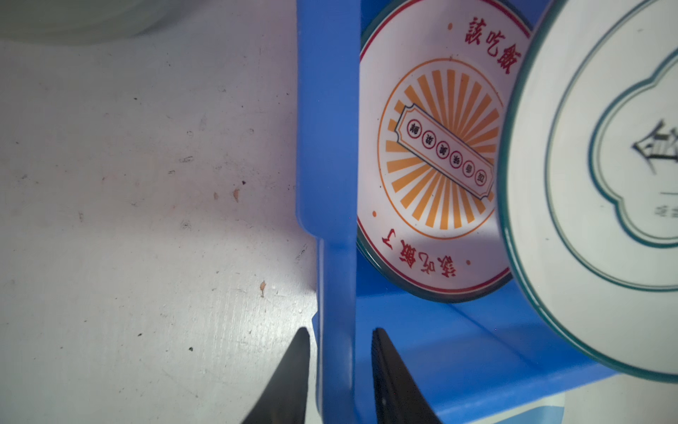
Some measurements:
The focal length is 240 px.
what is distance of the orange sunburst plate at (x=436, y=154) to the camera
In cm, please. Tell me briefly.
The camera is separated from the orange sunburst plate at (x=436, y=154) by 17.6 cm.
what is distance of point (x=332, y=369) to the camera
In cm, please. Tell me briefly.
The camera is separated from point (x=332, y=369) by 8.0 cm.
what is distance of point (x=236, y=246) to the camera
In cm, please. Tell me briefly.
The camera is separated from point (x=236, y=246) by 16.1 cm.
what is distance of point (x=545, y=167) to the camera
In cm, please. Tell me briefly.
The camera is separated from point (x=545, y=167) by 9.6 cm.
